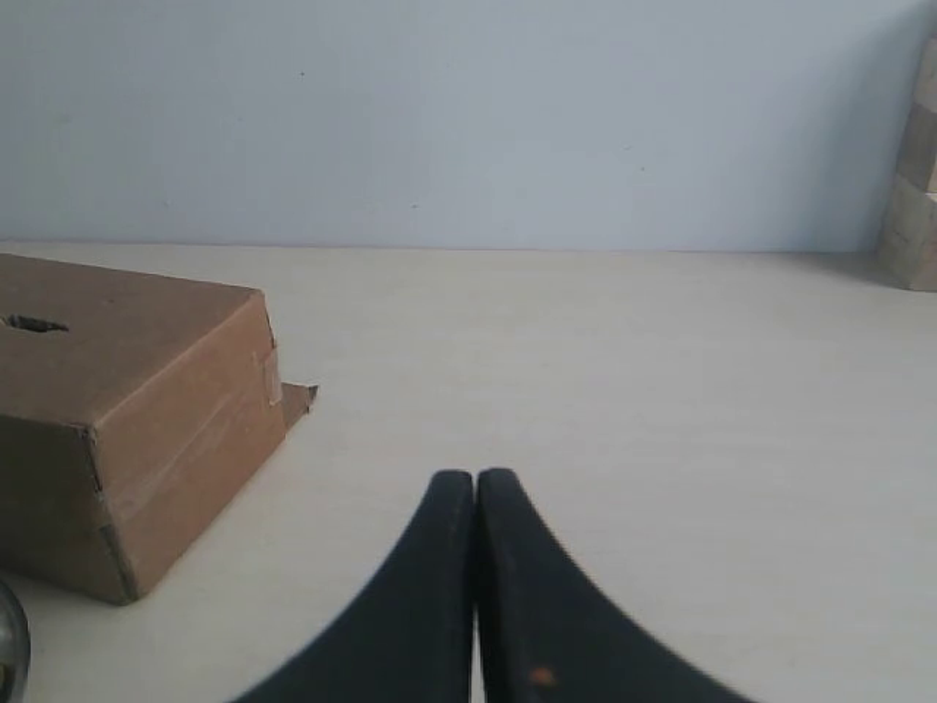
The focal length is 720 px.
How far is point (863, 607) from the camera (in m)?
0.33
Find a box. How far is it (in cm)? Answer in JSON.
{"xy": [138, 425], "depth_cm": 31.6}
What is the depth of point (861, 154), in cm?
62.0
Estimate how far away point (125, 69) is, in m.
0.62
